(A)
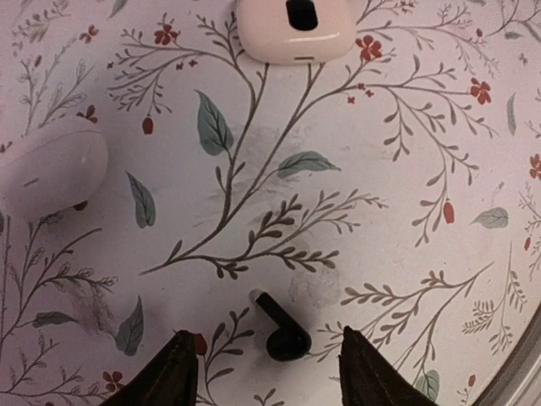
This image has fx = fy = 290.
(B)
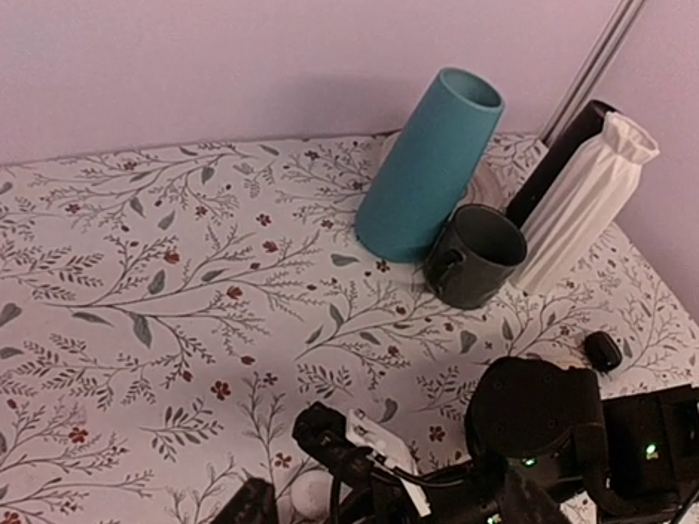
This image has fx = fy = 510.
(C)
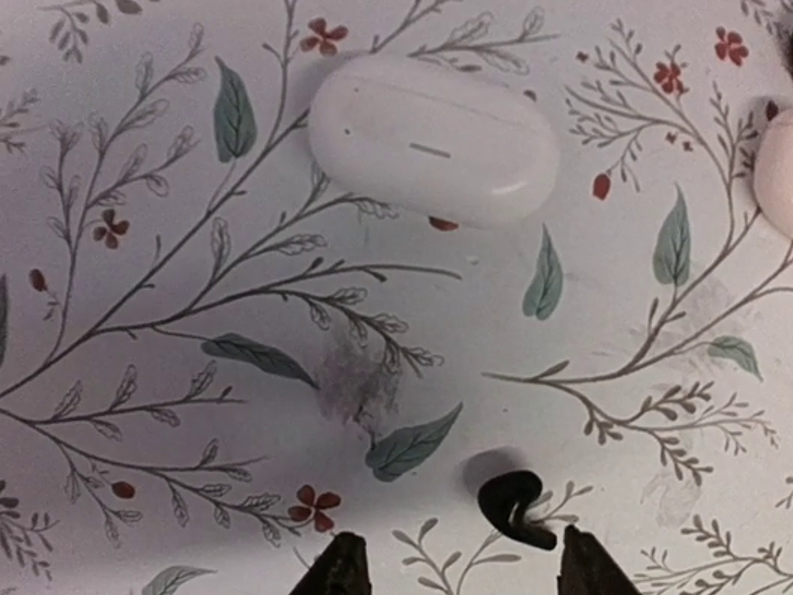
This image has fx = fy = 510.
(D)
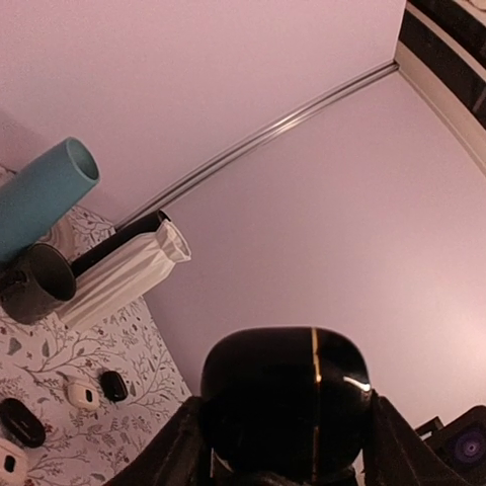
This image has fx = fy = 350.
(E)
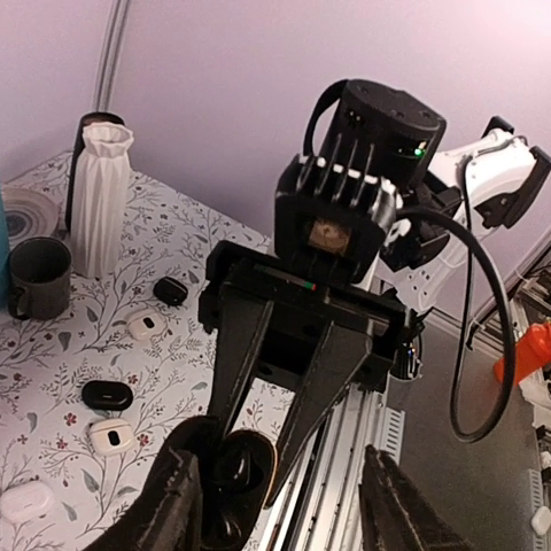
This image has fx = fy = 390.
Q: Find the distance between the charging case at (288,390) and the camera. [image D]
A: 7.6 cm.
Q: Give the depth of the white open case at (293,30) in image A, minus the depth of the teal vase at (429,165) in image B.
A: -38.1 cm.
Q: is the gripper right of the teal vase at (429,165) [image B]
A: No.
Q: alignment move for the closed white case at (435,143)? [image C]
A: 0.8 cm left, then 6.9 cm up.
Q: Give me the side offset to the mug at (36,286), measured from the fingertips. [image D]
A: 30.9 cm left.
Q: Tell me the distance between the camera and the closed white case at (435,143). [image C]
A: 11.9 cm.
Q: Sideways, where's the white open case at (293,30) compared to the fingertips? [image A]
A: 1.0 cm right.
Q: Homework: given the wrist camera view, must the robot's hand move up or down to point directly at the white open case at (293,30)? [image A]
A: Up.
